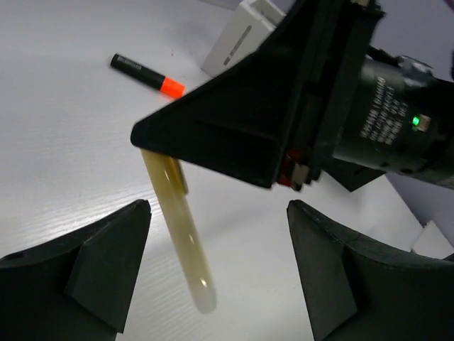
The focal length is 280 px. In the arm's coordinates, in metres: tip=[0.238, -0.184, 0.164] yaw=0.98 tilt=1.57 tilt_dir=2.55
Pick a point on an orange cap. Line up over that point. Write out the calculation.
Orange cap: at (171, 87)
Where the gripper would land: (190, 231)
Offset right in the picture ≈ -0.013 m
Offset up in the picture ≈ 0.269 m
Picture right, in the arm's axes = (cos(yaw), sin(yaw)) = (cos(0.98), sin(0.98)) = (0.557, 0.830)
Picture up, in the arm's axes = (-sin(yaw), cos(yaw)) = (-0.830, 0.557)
Move = offset right × picture right + offset up × picture up = -0.013 × (0.557, 0.830) + 0.269 × (-0.830, 0.557) = (-0.231, 0.139) m
Target = tip + move = (0.238, -0.184) + (-0.231, 0.139) = (0.007, -0.045) m
Length of the move = √((-0.231)² + 0.139²) = 0.270 m
Lined up already (within 0.02 m)? 0.270 ≥ 0.02, so no
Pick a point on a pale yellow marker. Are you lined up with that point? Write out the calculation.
Pale yellow marker: at (164, 170)
Where the gripper would land: (190, 231)
Offset right in the picture ≈ -0.029 m
Offset up in the picture ≈ 0.018 m
Picture right, in the arm's axes = (cos(yaw), sin(yaw)) = (cos(0.98), sin(0.98)) = (0.557, 0.830)
Picture up, in the arm's axes = (-sin(yaw), cos(yaw)) = (-0.830, 0.557)
Move = offset right × picture right + offset up × picture up = -0.029 × (0.557, 0.830) + 0.018 × (-0.830, 0.557) = (-0.031, -0.014) m
Target = tip + move = (0.238, -0.184) + (-0.031, -0.014) = (0.207, -0.198) m
Length of the move = √((-0.031)² + (-0.014)²) = 0.034 m
Lined up (within 0.02 m)? 0.034 ≥ 0.02, so no
